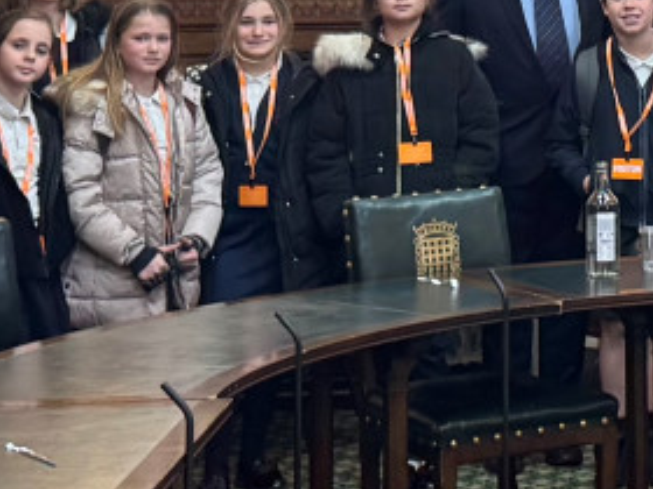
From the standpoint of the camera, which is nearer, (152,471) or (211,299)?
(152,471)

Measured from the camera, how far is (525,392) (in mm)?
5246

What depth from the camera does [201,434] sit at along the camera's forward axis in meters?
3.72

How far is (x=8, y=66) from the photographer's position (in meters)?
5.97

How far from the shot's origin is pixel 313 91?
637 centimetres

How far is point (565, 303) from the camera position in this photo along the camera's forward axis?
4.97 m

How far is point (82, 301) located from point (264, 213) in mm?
681

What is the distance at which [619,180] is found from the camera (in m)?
6.35

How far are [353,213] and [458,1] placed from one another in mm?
1447

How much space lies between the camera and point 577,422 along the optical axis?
16.9ft

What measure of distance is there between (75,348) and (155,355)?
0.67 feet

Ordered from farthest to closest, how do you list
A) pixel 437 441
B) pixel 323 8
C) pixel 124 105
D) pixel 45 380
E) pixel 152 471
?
pixel 323 8 → pixel 124 105 → pixel 437 441 → pixel 45 380 → pixel 152 471

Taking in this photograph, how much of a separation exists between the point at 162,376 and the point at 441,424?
100 cm

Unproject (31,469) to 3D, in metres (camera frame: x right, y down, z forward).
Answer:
(-0.46, 0.35, 3.41)

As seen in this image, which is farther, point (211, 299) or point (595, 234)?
point (211, 299)

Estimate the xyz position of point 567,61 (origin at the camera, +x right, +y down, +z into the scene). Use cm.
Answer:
(75, -57, 665)

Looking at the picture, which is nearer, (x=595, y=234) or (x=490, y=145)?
(x=595, y=234)

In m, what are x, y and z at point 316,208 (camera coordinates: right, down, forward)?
(-0.03, -0.11, 6.36)

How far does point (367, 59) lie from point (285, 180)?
43cm

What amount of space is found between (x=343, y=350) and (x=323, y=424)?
22.7 inches

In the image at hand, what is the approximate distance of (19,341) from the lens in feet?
16.5

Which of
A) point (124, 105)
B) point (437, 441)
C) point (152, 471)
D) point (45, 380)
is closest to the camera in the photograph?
point (152, 471)

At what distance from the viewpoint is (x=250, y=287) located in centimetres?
645
